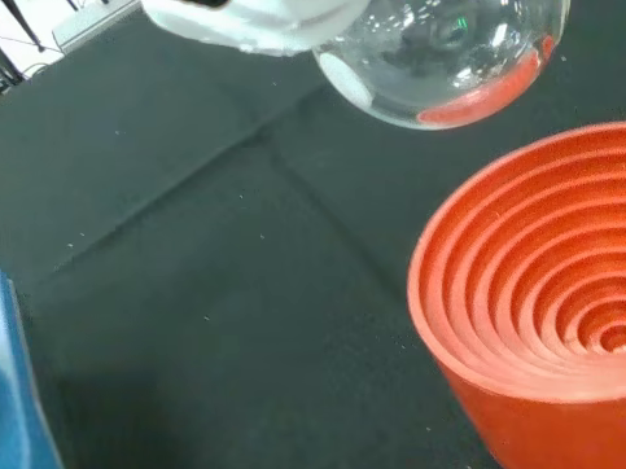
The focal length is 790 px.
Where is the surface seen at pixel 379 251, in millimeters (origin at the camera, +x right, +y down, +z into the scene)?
(26, 7, 315)

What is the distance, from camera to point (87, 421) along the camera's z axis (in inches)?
12.61

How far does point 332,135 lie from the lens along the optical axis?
395mm

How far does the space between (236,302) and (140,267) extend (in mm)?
75

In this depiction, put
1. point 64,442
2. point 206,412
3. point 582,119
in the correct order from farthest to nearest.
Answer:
point 582,119
point 206,412
point 64,442

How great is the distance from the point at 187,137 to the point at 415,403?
0.263 meters

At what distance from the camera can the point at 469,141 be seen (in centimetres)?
34.1

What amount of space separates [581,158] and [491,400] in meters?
0.082

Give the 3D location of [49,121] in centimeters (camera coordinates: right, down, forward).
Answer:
(-19.4, -8.4, 59.0)

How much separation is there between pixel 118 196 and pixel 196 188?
2.33 inches

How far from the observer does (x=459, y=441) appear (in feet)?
0.778

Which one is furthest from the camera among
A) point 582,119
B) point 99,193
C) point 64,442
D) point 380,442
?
point 99,193

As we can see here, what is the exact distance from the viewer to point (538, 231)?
0.762 ft

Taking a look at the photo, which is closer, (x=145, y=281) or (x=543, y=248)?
(x=543, y=248)

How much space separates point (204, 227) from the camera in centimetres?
38.6

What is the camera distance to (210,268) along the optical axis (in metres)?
0.358

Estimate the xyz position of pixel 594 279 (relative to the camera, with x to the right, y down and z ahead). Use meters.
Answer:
(0.080, 0.013, 0.225)

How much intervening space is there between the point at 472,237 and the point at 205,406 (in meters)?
0.125

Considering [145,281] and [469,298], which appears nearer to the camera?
[469,298]

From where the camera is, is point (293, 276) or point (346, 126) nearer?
point (293, 276)

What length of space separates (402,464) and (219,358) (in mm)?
98

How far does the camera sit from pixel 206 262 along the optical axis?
364mm

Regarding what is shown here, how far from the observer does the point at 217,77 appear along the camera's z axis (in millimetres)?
512
